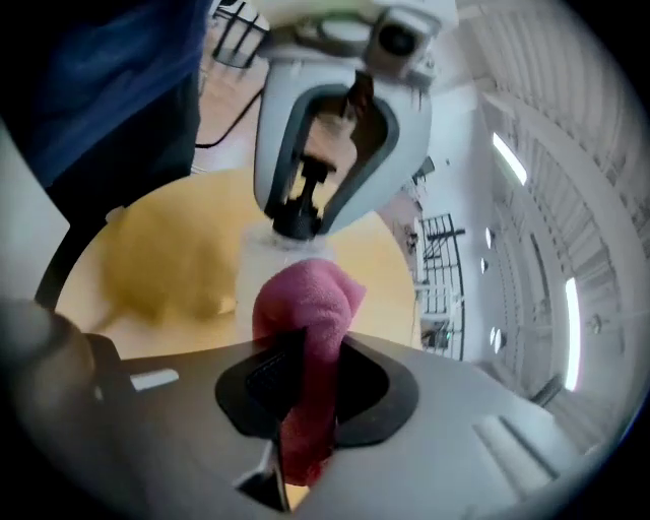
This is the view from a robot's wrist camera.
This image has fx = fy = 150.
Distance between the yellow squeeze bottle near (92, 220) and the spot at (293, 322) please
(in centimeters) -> I can't answer that: there isn't a yellow squeeze bottle in the photo.
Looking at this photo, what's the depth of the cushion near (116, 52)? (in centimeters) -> I can't spot any cushion.
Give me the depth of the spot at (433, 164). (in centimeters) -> Depth: 298.6 cm.
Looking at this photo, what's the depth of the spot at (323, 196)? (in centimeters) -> Around 29.2 cm.
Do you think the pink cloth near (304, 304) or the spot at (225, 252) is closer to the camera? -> The pink cloth near (304, 304) is closer.
